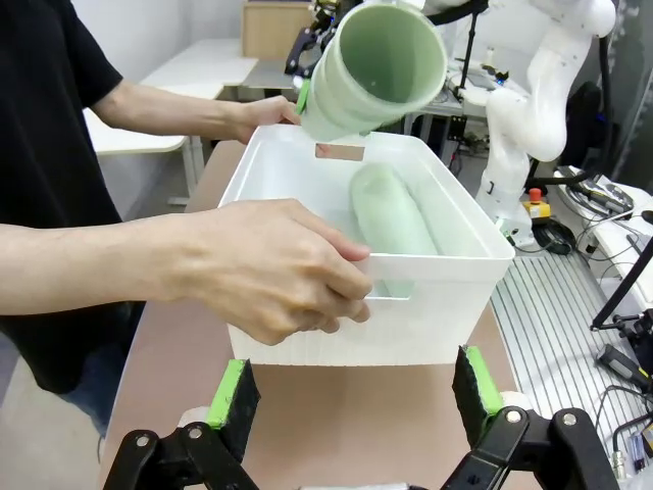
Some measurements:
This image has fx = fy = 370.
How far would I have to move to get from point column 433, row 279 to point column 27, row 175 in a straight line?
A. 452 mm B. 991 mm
A
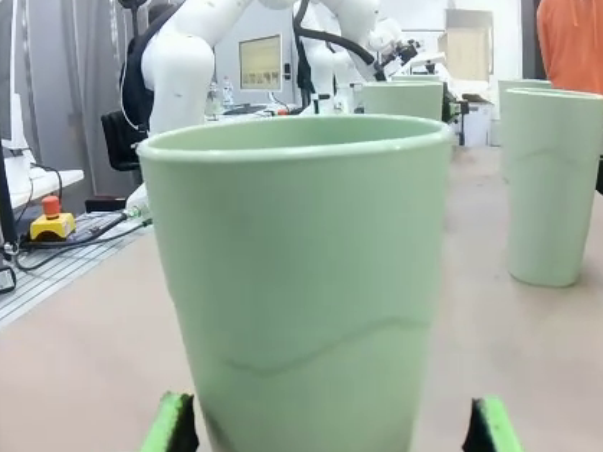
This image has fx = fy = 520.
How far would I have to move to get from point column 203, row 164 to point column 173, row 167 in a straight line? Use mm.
10 mm.
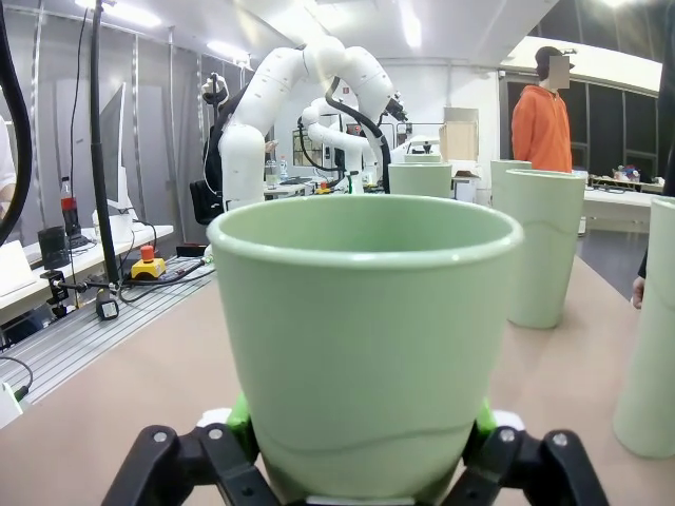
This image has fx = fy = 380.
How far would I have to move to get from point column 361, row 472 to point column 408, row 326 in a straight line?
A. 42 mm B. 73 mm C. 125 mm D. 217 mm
A
